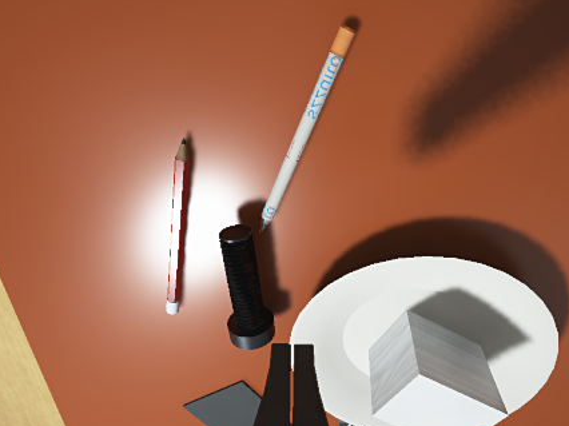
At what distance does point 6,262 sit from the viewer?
0.870 ft

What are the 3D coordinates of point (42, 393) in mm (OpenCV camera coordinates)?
(-1106, 830, 1602)

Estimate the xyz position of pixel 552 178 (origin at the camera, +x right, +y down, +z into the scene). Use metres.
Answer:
(0.135, -0.016, 0.182)

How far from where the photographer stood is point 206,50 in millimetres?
182

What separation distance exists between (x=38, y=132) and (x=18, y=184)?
4.2 centimetres

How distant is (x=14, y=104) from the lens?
21.0 centimetres

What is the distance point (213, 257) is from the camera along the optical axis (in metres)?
0.235

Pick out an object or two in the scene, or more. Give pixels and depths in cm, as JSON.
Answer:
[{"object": "bolt", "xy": [245, 290], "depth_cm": 21.3}, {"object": "block", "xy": [433, 382], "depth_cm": 18.1}, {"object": "pen", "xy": [307, 120], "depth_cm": 18.2}, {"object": "tile", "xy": [229, 411], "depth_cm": 30.6}, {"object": "plate", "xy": [438, 299], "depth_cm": 21.9}, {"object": "pencil", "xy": [178, 226], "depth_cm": 21.9}]

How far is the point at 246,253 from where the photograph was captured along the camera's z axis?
0.666ft

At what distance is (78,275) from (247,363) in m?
0.141

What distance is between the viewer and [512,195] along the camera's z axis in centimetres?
18.9

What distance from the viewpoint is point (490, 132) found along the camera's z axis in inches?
7.00

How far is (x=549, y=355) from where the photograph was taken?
0.203 m
